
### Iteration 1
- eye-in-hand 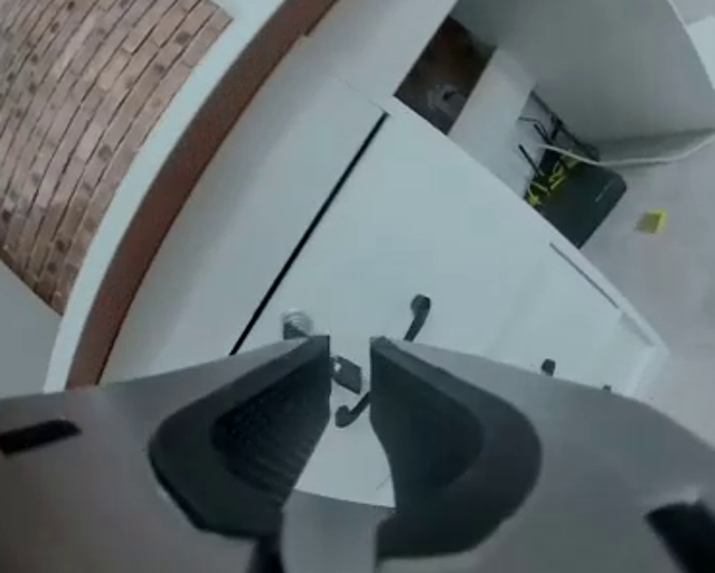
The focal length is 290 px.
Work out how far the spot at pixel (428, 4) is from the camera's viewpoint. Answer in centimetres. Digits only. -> 15.7
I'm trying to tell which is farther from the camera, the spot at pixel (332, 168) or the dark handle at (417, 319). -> dark handle at (417, 319)
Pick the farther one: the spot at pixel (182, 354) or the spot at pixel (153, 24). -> spot at pixel (153, 24)
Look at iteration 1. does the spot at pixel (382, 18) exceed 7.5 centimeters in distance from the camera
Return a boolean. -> True

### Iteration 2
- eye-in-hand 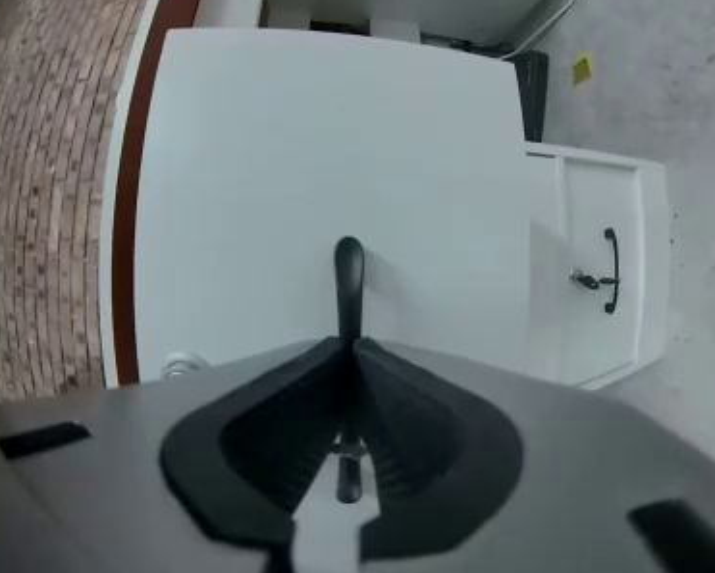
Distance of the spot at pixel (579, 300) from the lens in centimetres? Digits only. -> 31.6
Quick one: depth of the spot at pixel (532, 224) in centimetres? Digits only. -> 28.9
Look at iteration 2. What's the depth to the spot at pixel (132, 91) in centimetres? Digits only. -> 15.9
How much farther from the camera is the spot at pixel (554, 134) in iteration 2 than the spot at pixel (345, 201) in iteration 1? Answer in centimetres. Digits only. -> 33.0
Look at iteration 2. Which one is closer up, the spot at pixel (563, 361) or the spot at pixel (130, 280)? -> spot at pixel (130, 280)
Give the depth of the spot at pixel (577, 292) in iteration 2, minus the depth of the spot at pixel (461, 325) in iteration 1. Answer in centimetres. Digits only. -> 7.6
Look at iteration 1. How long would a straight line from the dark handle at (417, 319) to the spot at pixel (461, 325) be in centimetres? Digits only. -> 4.6
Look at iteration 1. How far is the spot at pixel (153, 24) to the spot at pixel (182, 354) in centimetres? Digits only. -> 84.9
